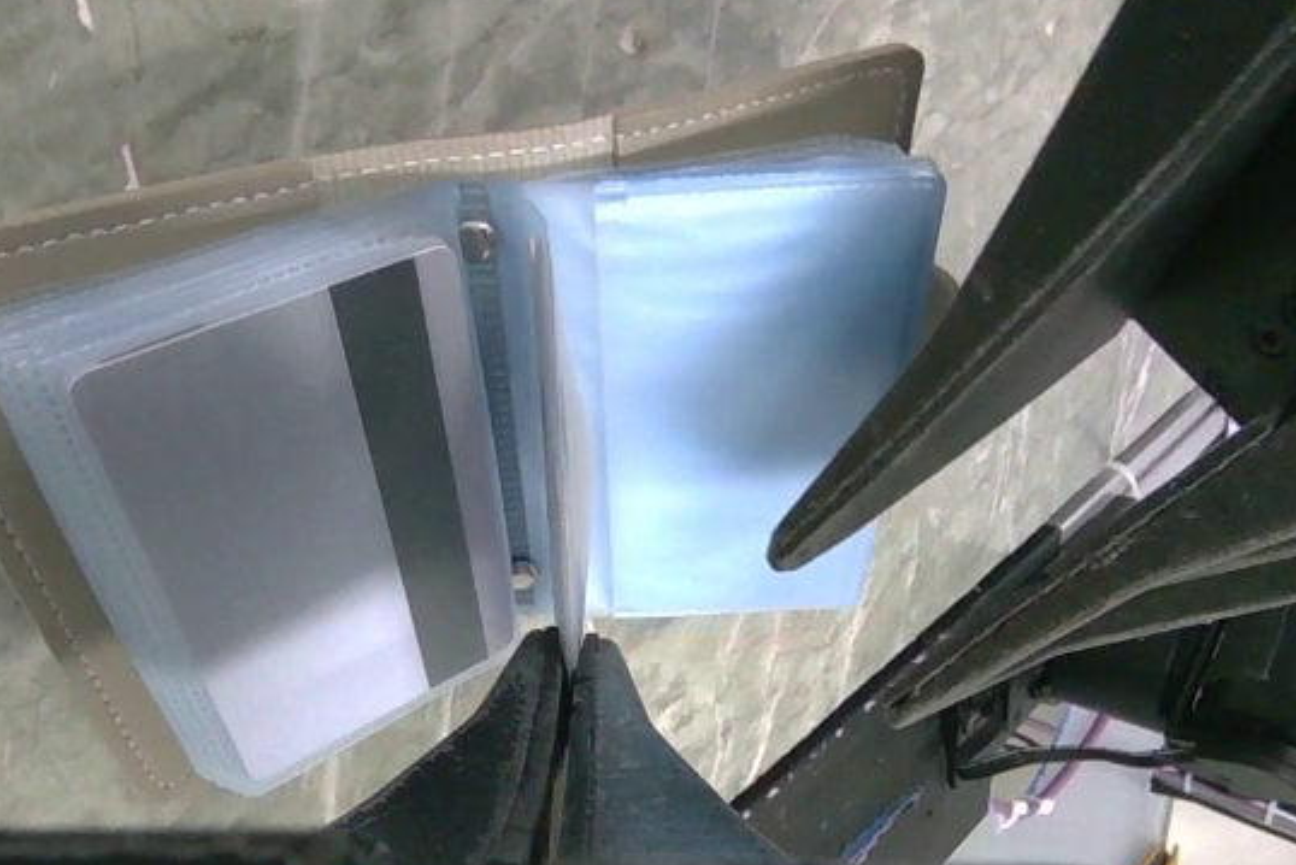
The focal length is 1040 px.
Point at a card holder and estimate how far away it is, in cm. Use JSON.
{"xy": [470, 396], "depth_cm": 16.3}
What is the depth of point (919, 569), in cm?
39.6
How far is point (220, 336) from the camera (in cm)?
13.6
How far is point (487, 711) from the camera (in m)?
0.109
